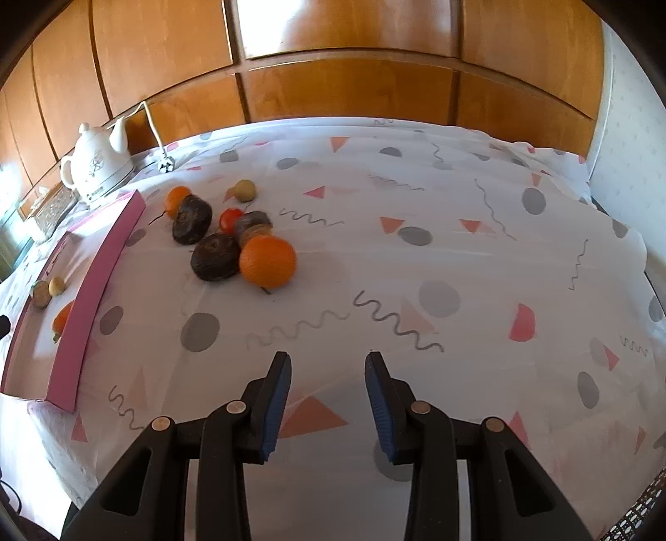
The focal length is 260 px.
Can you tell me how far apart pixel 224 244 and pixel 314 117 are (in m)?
0.346

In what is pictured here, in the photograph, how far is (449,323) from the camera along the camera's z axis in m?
0.154

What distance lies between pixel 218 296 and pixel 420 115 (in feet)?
1.485

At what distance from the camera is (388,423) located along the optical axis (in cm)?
7.4

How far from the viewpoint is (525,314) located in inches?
5.92

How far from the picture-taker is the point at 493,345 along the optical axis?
140mm

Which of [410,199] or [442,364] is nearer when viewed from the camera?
[442,364]

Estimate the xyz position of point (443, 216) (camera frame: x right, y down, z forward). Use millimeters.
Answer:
(115, -74, 229)

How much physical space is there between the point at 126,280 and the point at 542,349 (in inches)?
14.29

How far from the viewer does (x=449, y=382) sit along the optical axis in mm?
129

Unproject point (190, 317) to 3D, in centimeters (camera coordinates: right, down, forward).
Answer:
(-10.0, 2.0, 16.9)

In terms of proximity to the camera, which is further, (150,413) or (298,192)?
(298,192)

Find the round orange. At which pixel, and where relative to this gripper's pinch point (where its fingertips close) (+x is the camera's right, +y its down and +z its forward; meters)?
(268, 262), offset (-0.039, -0.055, 0.035)

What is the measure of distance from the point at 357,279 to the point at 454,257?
0.280 ft

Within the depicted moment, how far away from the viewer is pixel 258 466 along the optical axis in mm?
105

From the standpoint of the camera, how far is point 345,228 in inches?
8.76

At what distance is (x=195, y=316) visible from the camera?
16.9cm

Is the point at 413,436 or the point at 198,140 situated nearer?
the point at 413,436
